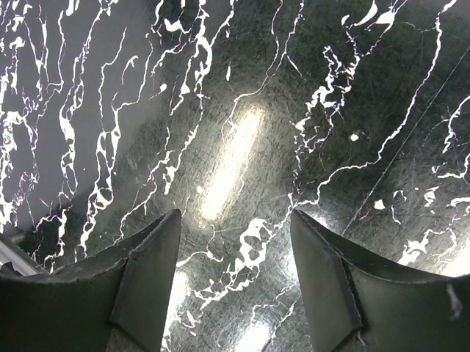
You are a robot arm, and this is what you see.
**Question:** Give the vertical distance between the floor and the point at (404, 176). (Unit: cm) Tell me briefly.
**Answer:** Measured up from the floor, the point at (404, 176) is at 0.0 cm.

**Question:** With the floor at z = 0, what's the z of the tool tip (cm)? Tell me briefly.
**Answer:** To bring its tips level with the floor, the hand must descend 7.6 cm.

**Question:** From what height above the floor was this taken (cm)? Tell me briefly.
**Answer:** The camera is 20.9 cm above the floor.

